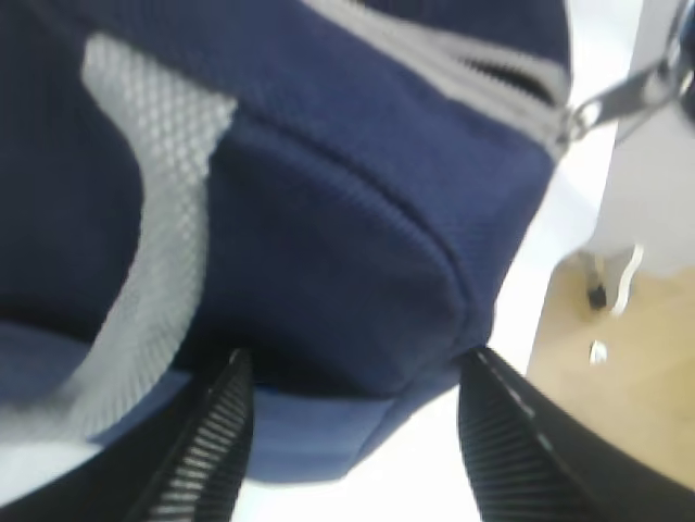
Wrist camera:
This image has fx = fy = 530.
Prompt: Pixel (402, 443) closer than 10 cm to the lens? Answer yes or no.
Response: no

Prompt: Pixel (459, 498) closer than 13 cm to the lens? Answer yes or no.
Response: no

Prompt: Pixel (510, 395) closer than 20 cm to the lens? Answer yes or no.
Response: yes

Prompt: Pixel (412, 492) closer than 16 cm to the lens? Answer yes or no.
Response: no

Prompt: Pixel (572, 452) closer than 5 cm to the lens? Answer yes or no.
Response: no

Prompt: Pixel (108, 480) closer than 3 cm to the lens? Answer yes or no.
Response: no

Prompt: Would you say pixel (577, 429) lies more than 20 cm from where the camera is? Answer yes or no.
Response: no

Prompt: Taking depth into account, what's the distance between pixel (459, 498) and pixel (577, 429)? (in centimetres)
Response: approximately 22.0 cm

